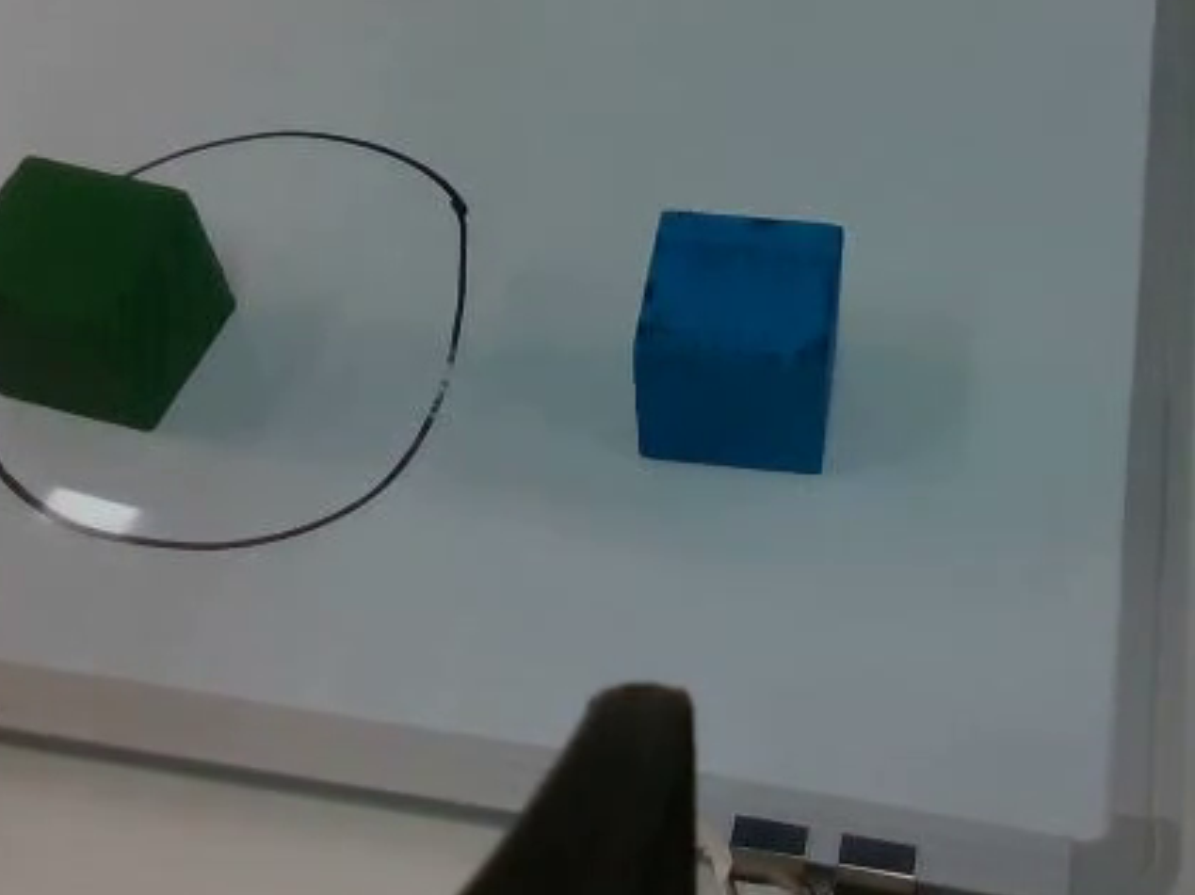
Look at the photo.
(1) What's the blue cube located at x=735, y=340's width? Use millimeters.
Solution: 50 millimeters
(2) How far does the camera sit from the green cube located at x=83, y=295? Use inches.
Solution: 17.7 inches
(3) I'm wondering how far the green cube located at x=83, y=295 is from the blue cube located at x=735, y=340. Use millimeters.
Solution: 170 millimeters
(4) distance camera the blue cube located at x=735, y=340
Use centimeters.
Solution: 43.5 centimeters
